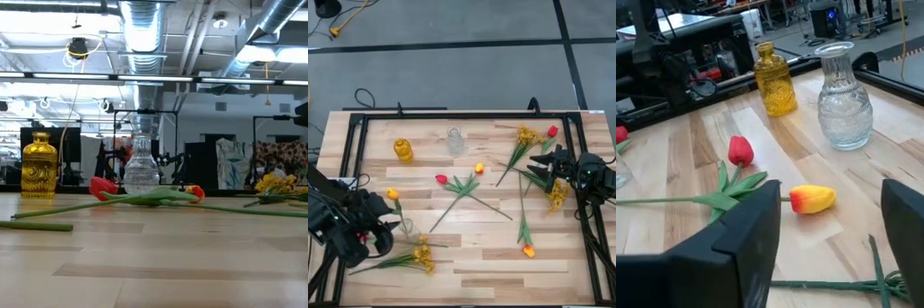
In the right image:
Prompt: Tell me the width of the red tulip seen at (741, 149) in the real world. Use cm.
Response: roughly 3.4 cm

